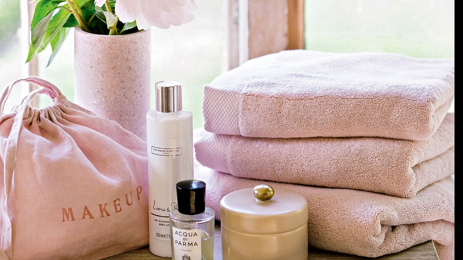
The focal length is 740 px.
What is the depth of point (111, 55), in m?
0.922
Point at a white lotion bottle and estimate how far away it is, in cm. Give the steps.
Location: (167, 160)
Opposite edges: (160, 255), (173, 81)
Apparent size = sqrt((173 - 160)**2 + (255 - 81)**2) = 174 px
Physical size ~ 19.8 cm
Depth = focal length * physical size / apparent size = 740 * 19.8 / 174 = 84.2 cm
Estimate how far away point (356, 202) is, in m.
0.842
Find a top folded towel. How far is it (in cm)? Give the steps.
Location: (330, 96)
Opposite edges: (204, 100), (453, 92)
Apparent size = sqrt((453 - 204)**2 + (100 - 92)**2) = 249 px
Physical size ~ 29.6 cm
Depth = focal length * physical size / apparent size = 740 * 29.6 / 249 = 88.0 cm
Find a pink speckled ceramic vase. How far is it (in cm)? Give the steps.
Location: (114, 77)
Opposite edges: (97, 34), (145, 140)
Apparent size = sqrt((145 - 97)**2 + (140 - 34)**2) = 116 px
Physical size ~ 14.7 cm
Depth = focal length * physical size / apparent size = 740 * 14.7 / 116 = 93.8 cm
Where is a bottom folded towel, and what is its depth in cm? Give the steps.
Location: (359, 215)
Opposite edges: (196, 177), (454, 229)
Apparent size = sqrt((454 - 196)**2 + (229 - 177)**2) = 263 px
Physical size ~ 30.2 cm
Depth = focal length * physical size / apparent size = 740 * 30.2 / 263 = 85.0 cm
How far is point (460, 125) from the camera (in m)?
0.794
